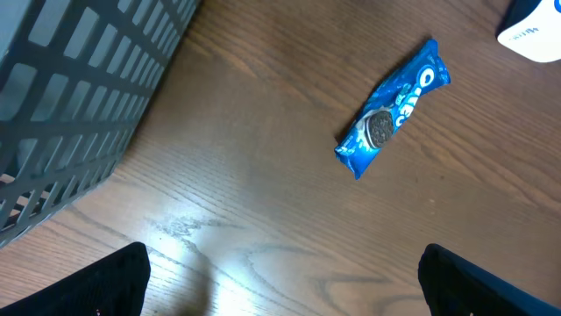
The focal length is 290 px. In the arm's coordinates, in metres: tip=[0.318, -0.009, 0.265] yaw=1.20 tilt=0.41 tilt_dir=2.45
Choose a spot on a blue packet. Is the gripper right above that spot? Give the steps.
Blue packet: pixel (422, 75)
Going straight down, the gripper lands at: (252, 170)
Offset right in the picture ≈ 0.200 m
Offset up in the picture ≈ 0.117 m
Picture right, in the arm's axes = (cos(yaw), sin(yaw)) = (cos(1.20), sin(1.20)) = (0.362, 0.932)
Picture up, in the arm's axes = (-sin(yaw), cos(yaw)) = (-0.932, 0.362)
Move = offset right × picture right + offset up × picture up = 0.200 × (0.362, 0.932) + 0.117 × (-0.932, 0.362) = (-0.037, 0.229) m
New position = tip + move = (0.318, -0.009) + (-0.037, 0.229) = (0.281, 0.220) m
Length of the move = √((-0.037)² + 0.229²) = 0.232 m
Lined up (within 0.02 m)? 0.232 ≥ 0.02, so no
